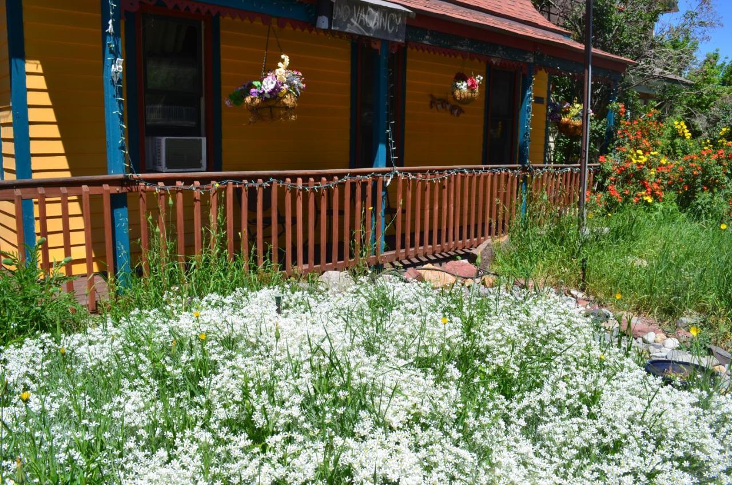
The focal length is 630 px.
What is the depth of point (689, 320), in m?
5.996
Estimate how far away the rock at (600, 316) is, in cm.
538.3
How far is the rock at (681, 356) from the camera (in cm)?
483.6
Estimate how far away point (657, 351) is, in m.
5.379
